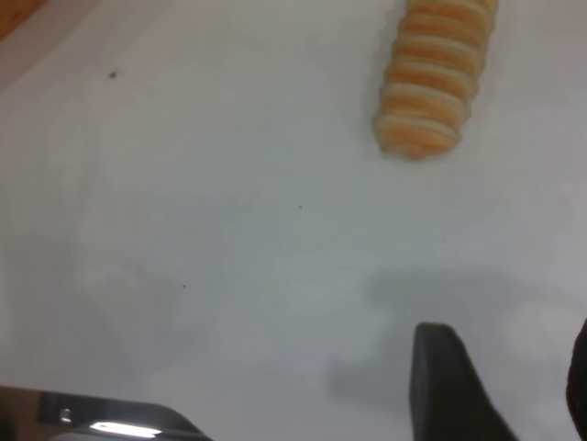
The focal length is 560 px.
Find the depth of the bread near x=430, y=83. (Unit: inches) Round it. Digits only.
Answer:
15
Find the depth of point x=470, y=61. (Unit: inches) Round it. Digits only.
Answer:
15
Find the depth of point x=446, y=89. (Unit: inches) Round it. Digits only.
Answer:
15
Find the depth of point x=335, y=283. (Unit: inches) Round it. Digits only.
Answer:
16
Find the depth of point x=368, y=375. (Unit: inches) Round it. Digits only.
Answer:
16
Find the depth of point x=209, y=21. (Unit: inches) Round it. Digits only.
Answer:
17
